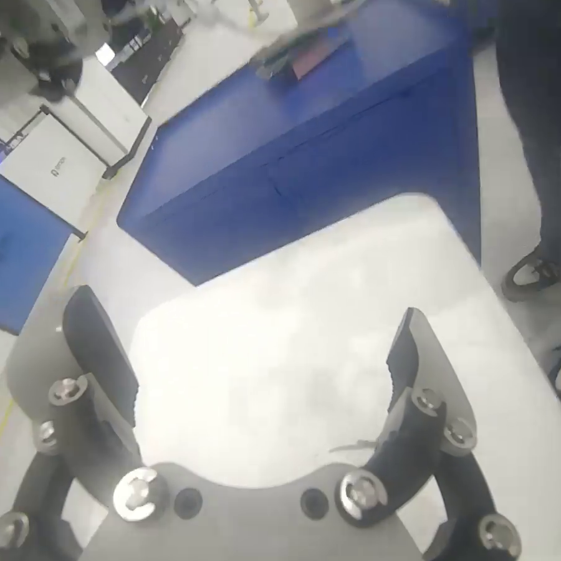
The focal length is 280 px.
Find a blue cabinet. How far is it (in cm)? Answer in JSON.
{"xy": [305, 130], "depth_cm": 40.2}
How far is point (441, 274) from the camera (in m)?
0.336
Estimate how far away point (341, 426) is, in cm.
31.7
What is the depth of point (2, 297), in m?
2.118
